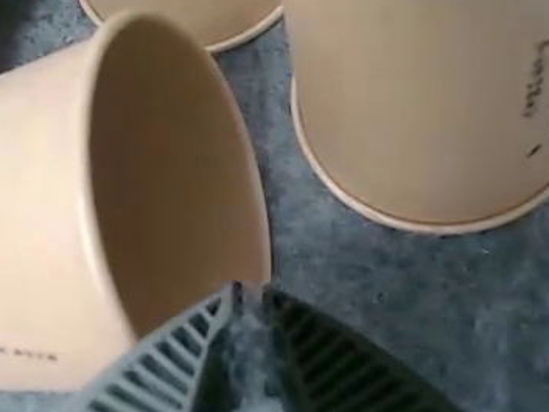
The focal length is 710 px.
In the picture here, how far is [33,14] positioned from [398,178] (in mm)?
110

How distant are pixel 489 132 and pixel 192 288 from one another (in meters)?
0.068

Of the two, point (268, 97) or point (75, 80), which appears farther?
point (268, 97)

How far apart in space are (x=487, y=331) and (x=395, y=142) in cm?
4.9

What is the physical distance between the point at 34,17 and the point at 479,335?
0.436 feet

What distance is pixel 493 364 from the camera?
14.0cm

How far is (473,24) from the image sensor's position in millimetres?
84

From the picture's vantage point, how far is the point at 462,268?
0.144 metres

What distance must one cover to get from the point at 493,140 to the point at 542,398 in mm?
56

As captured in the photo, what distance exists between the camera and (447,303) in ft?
0.471

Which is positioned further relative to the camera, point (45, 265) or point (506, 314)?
point (506, 314)

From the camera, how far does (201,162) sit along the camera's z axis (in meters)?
0.147

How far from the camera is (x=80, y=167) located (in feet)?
0.303

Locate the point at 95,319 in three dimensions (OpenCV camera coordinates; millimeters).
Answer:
(-23, 15, 95)

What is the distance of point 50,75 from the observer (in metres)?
0.104

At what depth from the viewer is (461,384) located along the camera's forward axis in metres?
0.141

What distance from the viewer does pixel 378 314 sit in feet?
0.479

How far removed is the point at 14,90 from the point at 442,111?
64mm

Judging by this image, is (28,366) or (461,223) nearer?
(28,366)

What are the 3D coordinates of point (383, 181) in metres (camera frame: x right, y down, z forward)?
(0.021, -0.005, 0.132)

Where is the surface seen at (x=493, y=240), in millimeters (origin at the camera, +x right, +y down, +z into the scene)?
(45, 7, 145)
